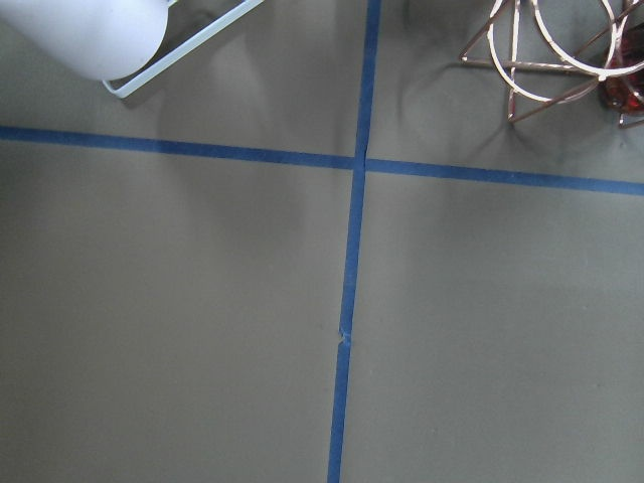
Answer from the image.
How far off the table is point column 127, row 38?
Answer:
It's 3.7 in up.
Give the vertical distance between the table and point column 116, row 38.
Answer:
Its height is 3.8 in.
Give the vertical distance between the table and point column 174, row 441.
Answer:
Its height is 0.0 in.
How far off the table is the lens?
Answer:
The camera is at 14.2 in.
